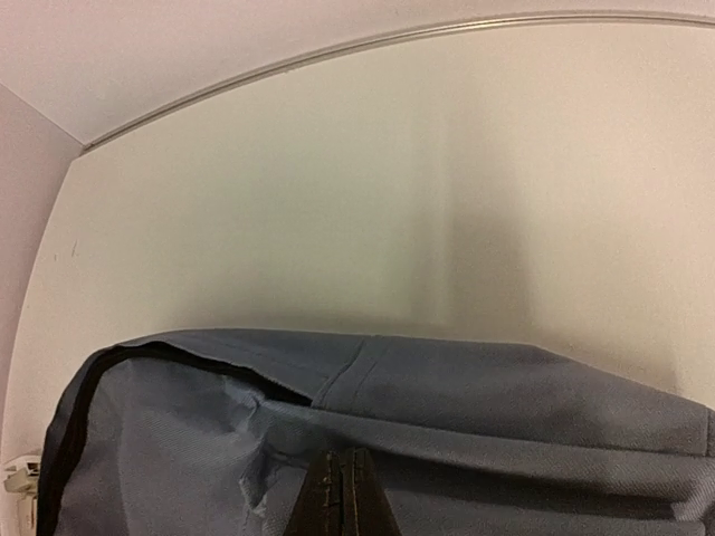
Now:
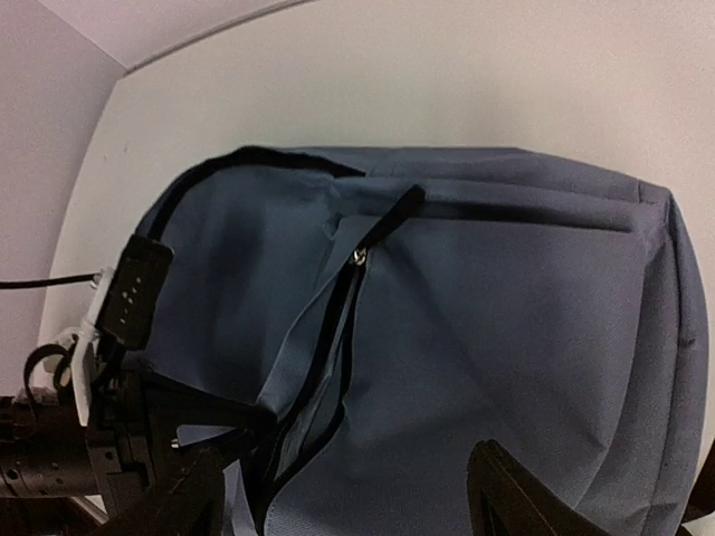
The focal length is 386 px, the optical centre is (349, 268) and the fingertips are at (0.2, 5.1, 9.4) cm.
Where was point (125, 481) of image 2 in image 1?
out of view
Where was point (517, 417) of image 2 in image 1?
out of view
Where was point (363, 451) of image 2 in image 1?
out of view
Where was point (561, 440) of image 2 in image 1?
out of view
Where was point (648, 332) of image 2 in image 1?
out of view
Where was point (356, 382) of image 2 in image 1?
out of view
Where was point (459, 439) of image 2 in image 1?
out of view
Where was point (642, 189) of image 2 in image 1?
[711, 428]
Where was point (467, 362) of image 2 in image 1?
out of view
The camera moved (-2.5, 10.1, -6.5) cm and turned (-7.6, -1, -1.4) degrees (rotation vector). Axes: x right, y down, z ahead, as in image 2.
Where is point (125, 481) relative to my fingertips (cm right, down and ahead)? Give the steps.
Same point in image 1: out of view, so can't triangulate
Estimated depth: about 13.4 cm
Right of the camera: about -10.0 cm
Down from the camera: about 9.5 cm
Offset = (right, down, depth) - fingertips = (-10.0, 9.5, 13.4) - (0.2, 5.1, 9.4) = (-10.2, 4.4, 4.0) cm
Between the fingers? no
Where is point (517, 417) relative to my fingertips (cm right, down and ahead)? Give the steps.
Same point in image 1: out of view, so can't triangulate
Estimated depth: about 15.8 cm
Right of the camera: about 7.8 cm
Down from the camera: about 6.9 cm
Offset = (right, down, depth) - fingertips = (7.8, 6.9, 15.8) - (0.2, 5.1, 9.4) = (7.6, 1.8, 6.4) cm
Between the fingers? no
